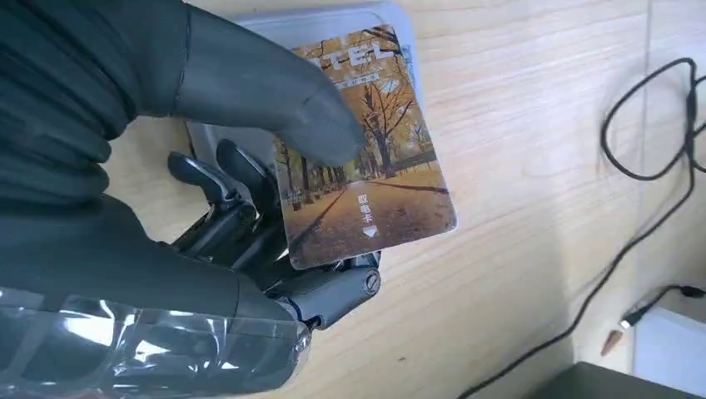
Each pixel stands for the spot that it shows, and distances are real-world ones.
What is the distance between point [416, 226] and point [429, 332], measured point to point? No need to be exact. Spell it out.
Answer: Nineteen centimetres.
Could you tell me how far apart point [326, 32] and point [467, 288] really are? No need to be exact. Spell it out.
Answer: Twenty-one centimetres.
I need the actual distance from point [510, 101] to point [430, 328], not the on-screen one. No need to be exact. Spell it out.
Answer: Eighteen centimetres.
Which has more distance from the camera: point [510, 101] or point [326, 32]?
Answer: Point [510, 101].
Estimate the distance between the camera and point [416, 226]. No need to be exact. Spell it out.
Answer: Twelve centimetres.
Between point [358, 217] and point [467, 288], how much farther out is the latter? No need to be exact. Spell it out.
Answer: Sixteen centimetres.
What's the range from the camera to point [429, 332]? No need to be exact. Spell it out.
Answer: Twenty-seven centimetres.
